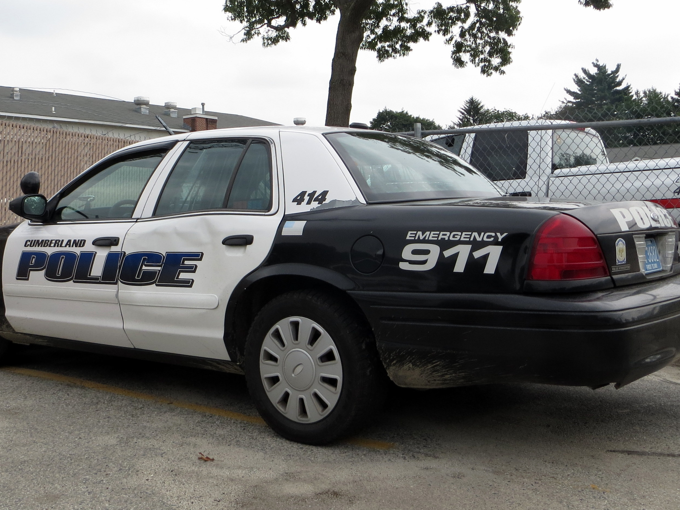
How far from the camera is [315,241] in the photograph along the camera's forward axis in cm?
340

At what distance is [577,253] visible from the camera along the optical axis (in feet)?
9.59

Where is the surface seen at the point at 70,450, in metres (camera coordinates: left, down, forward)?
(1.26, 0.91, 3.37)

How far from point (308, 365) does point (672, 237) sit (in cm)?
191

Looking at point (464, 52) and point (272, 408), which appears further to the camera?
point (464, 52)

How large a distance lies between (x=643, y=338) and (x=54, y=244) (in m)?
3.35

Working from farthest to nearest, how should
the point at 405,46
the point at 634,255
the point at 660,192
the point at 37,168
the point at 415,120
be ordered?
the point at 415,120
the point at 405,46
the point at 37,168
the point at 660,192
the point at 634,255

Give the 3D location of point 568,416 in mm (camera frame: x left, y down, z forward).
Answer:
(-1230, 870, 4008)

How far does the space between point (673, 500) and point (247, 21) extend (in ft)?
44.7

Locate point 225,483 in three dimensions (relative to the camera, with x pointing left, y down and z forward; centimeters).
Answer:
(47, 95, 301)

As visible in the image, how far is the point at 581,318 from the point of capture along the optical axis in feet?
9.29

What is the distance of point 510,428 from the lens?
3.79m

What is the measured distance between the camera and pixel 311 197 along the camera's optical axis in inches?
141

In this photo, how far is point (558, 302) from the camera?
2869 millimetres

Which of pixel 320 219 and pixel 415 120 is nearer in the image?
pixel 320 219

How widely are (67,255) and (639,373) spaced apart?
320cm

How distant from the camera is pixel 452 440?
3.61 metres

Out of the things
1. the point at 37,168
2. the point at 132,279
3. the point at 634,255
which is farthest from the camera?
the point at 37,168

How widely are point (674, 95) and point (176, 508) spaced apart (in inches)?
2341

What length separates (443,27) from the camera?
626 inches

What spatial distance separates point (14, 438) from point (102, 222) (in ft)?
4.42

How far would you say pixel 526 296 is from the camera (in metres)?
2.91

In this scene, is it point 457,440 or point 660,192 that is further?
point 660,192
